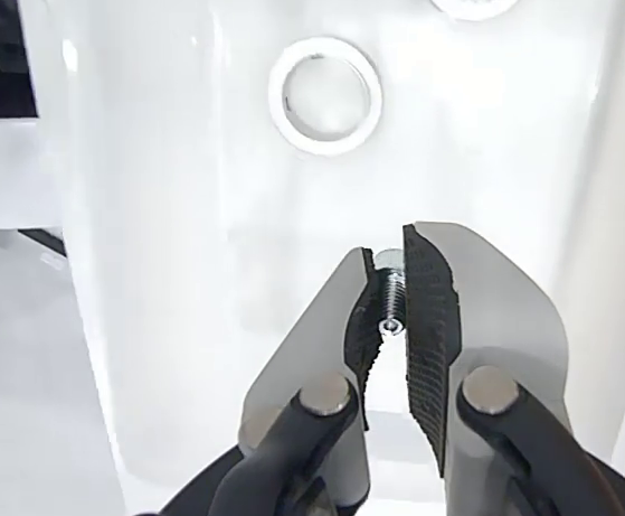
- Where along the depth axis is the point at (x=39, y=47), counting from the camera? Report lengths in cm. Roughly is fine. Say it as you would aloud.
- twenty-six centimetres
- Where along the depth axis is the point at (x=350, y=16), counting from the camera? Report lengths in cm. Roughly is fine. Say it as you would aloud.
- twenty-three centimetres
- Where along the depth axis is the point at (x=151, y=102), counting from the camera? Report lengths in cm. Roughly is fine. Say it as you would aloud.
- twenty-six centimetres
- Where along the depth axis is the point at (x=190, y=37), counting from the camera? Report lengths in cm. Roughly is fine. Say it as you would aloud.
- twenty-five centimetres
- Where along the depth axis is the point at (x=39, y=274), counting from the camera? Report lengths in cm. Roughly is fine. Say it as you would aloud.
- one hundred six centimetres
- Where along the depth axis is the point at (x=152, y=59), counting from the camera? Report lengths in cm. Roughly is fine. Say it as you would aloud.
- twenty-five centimetres
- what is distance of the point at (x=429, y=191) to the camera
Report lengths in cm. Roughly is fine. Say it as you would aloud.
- twenty-six centimetres
